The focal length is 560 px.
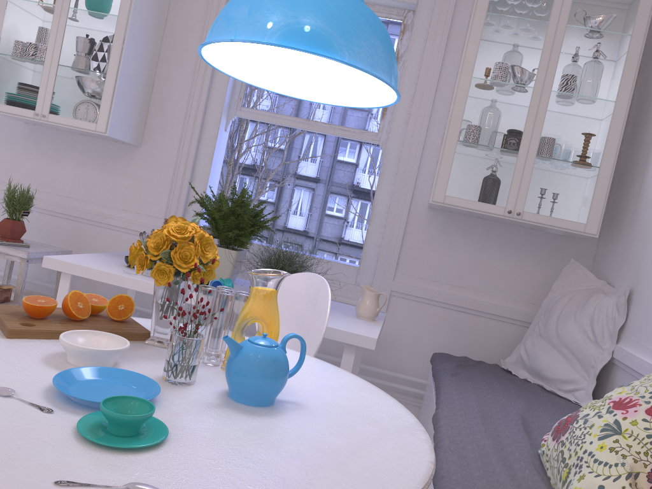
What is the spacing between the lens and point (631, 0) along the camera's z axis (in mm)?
2686

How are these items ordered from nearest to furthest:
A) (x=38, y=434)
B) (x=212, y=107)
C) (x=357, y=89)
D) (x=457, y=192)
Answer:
(x=38, y=434)
(x=357, y=89)
(x=457, y=192)
(x=212, y=107)

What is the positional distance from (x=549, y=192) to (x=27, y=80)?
289 centimetres

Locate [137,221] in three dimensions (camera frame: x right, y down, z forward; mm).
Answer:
(-1171, -144, 3502)

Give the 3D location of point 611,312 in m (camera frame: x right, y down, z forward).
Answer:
(1.30, 0.31, 2.57)

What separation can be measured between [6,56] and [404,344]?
2.80 m

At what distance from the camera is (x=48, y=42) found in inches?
124

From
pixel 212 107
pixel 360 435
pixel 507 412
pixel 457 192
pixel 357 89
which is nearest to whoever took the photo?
pixel 360 435

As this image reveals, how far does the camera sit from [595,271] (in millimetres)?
3035

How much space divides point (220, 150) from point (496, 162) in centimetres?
171

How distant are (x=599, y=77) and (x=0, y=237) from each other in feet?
10.5

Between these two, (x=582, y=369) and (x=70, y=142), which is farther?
(x=70, y=142)

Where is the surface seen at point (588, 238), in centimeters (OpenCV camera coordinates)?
(144, -3, 310)

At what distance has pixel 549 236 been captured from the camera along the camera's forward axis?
314cm

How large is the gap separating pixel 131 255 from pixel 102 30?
7.10 ft

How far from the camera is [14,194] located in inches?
121

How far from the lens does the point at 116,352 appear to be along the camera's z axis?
3.97 feet

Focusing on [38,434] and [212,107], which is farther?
[212,107]

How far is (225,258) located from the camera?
2816 mm

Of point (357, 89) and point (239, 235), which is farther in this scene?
point (239, 235)

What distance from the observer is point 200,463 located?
2.93 feet

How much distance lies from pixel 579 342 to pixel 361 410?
5.52 feet

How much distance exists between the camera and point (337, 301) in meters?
3.33
